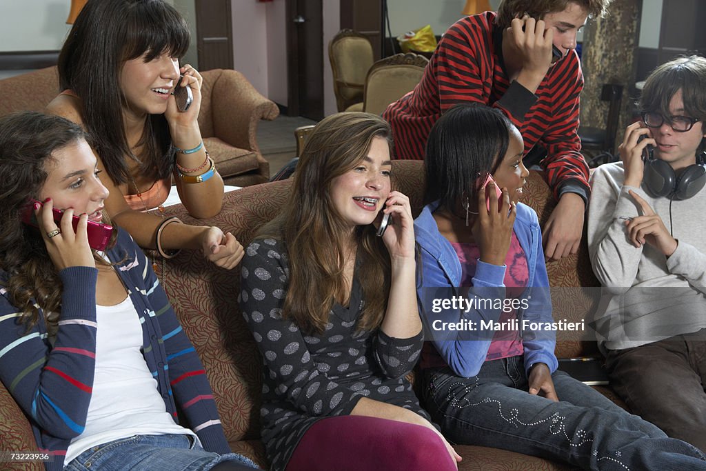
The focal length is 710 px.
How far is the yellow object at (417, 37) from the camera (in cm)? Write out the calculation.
Endpoints: (401, 48), (435, 35)
Physical span ≈ 33.4 cm
Span in the image = sqrt((435 - 401)^2 + (48 - 35)^2) = 36 px
Depth = focal length * physical span / span in the image = 710 * 33.4 / 36 = 658.7 cm
